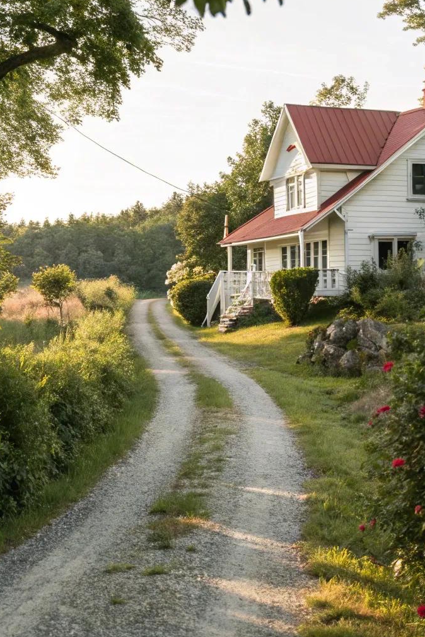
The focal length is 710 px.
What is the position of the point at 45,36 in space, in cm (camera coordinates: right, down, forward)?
(-205, -346, 848)

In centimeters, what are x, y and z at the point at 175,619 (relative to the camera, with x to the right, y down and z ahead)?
(-27, 219, 536)

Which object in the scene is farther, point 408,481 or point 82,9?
point 82,9

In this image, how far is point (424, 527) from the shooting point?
456 centimetres

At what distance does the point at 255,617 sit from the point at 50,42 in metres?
6.73

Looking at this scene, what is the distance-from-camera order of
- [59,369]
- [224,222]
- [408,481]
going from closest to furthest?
[408,481] < [59,369] < [224,222]

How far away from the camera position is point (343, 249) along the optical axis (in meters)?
26.6

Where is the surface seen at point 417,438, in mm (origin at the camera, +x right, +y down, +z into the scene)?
(1302, 761, 4679)

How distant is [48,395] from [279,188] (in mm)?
23833

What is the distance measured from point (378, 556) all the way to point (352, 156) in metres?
23.1

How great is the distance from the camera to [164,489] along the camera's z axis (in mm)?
9104

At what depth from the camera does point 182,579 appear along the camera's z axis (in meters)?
6.17

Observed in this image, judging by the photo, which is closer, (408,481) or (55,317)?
(408,481)

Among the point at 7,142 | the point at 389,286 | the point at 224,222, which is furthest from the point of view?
the point at 224,222

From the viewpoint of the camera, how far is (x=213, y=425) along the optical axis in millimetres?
13018

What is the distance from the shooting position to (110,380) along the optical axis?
46.3 feet

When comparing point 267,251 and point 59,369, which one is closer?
point 59,369

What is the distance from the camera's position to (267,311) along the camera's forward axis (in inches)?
1142

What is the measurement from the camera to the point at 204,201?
44.3m

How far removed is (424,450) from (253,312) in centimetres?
2473

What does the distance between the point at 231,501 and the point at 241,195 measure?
122 feet

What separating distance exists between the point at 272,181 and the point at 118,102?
2322 centimetres

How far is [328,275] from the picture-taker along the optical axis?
1044 inches
